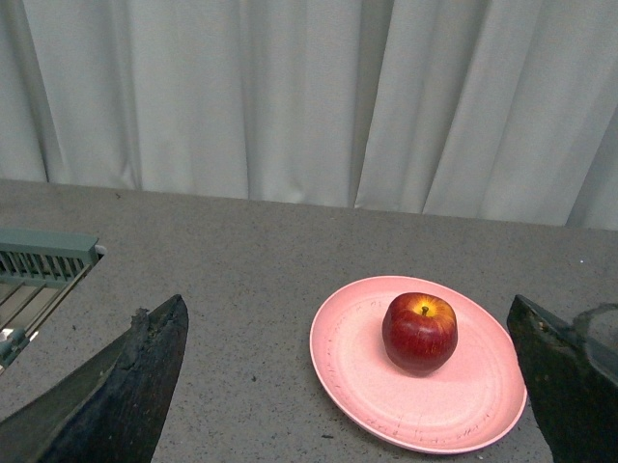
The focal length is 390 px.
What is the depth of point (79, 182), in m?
0.75
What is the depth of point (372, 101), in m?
0.62
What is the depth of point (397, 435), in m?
0.35
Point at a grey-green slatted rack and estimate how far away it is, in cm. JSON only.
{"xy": [43, 264], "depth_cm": 60.5}
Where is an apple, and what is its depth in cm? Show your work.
Location: (419, 323)
Edge pixels: (420, 292), (420, 375)
Size in pixels = 375 - 292 = 83 px
Physical size ≈ 8.5 cm
Depth = focal length × physical size / size in pixels = 390 × 8.5 / 83 = 39.9 cm
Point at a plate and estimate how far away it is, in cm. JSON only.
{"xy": [454, 410], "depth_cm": 37.9}
